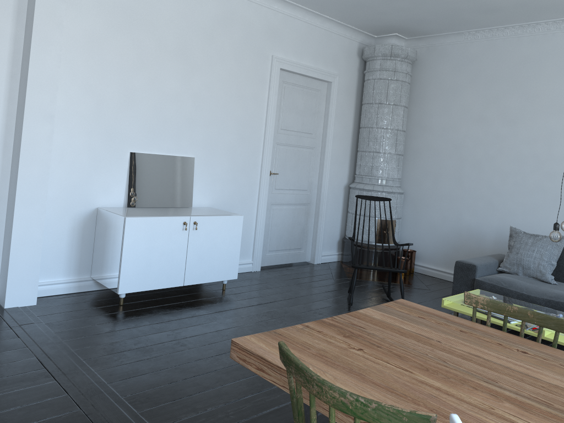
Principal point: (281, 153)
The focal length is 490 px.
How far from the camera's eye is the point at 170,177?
470cm

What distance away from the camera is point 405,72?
20.5 ft

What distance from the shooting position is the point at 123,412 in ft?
7.80

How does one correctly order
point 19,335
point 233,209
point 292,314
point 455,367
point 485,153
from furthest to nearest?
point 485,153 > point 233,209 > point 292,314 > point 19,335 > point 455,367

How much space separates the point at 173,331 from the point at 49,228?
140 cm

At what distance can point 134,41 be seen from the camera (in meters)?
4.39

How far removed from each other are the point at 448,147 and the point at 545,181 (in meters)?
1.21

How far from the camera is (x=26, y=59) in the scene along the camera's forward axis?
12.1 ft

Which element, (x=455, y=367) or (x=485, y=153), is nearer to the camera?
(x=455, y=367)

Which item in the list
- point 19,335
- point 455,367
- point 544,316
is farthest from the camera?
point 19,335

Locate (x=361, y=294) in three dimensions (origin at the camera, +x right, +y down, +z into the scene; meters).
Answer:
(0.82, 1.45, 4.98)

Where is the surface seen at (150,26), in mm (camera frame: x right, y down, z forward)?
(-1222, -1176, 4492)

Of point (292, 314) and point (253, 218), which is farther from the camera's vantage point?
point (253, 218)

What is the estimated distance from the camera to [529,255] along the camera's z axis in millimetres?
4725

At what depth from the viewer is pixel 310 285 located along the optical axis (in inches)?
203

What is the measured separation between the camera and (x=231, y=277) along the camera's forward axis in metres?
4.61

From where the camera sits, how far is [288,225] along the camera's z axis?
5.97m

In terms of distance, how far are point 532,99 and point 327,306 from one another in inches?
130

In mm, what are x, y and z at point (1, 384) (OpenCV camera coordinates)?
(-1472, 1209, 2544)

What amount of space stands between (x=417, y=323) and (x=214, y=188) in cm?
341

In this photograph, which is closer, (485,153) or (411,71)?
(485,153)

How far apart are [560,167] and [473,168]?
0.95 m

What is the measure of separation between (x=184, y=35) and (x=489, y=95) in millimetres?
3644
